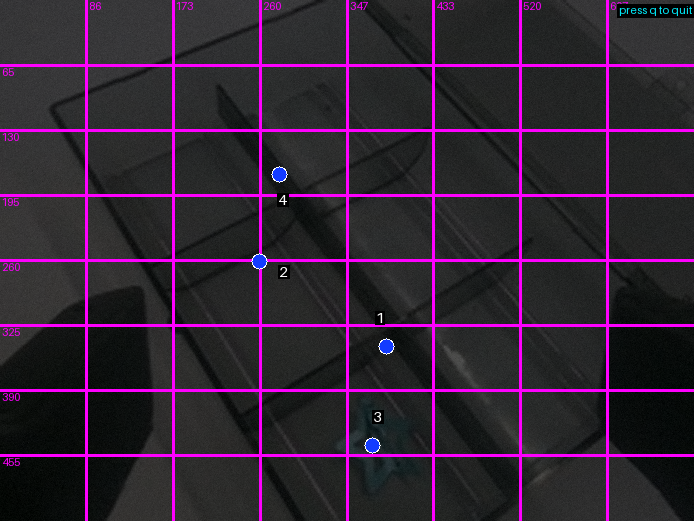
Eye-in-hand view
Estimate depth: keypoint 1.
Roughly 0.215 meters.
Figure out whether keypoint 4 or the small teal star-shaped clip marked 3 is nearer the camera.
That's the small teal star-shaped clip marked 3.
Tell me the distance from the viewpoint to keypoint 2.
Approximately 0.232 meters.
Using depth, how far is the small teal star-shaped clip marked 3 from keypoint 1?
0.034 meters
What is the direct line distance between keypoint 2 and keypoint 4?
I'd say 0.034 meters.
